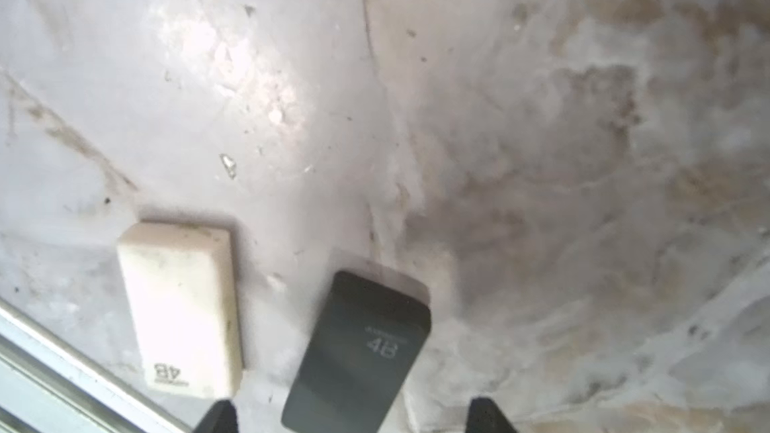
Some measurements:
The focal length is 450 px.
**Question:** To pass between the black eraser seen at [374, 324] and the small white rectangular rubber eraser seen at [177, 265] without going around either, which side of the small white rectangular rubber eraser seen at [177, 265] should the fingers skim past, left or right?
**Answer:** right

**Question:** A box must be placed so both the small white rectangular rubber eraser seen at [177, 265] and the black eraser seen at [374, 324] are to its left in the image. Which one should it sit just beside, the black eraser seen at [374, 324] or the small white rectangular rubber eraser seen at [177, 265]?
**Answer:** the black eraser

